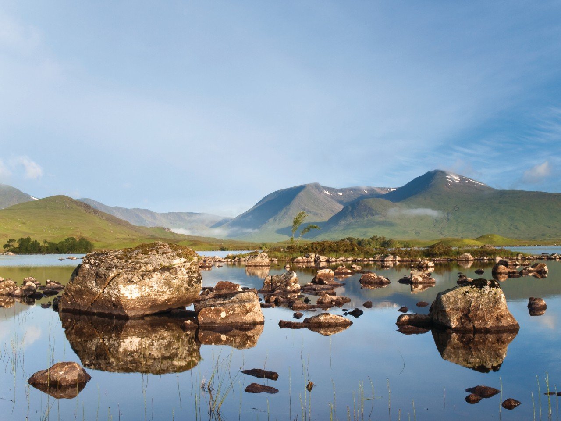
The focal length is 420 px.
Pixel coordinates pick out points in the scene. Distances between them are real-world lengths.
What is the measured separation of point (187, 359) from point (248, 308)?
25.6ft

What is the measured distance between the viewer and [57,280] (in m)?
53.3

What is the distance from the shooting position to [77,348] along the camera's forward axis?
19531mm

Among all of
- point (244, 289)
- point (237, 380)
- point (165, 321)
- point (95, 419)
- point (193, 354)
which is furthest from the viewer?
point (244, 289)

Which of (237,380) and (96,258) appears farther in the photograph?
(96,258)

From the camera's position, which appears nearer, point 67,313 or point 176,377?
point 176,377

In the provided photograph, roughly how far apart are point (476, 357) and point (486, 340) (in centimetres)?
365

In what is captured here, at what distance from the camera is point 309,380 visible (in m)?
15.0

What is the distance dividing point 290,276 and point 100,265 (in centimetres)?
1891

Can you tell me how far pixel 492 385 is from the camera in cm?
1444

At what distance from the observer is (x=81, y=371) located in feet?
49.4

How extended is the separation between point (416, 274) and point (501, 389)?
3653 centimetres

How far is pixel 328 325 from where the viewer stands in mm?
24062

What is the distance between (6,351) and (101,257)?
1013 cm

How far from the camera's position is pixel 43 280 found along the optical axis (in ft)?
180

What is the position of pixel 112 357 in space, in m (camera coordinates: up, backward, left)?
(-6.25, -17.95, 7.16)

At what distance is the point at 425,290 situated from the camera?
41812 mm

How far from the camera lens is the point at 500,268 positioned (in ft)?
197

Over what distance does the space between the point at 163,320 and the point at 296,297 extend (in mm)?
12990

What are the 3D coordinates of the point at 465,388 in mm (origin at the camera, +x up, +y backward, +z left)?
(-5929, -14023, -6148)

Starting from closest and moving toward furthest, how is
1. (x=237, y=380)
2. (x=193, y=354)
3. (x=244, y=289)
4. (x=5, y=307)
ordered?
(x=237, y=380) → (x=193, y=354) → (x=5, y=307) → (x=244, y=289)

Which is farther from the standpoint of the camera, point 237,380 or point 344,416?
point 237,380

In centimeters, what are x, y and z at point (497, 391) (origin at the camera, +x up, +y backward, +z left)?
(-588, -1366, -704)
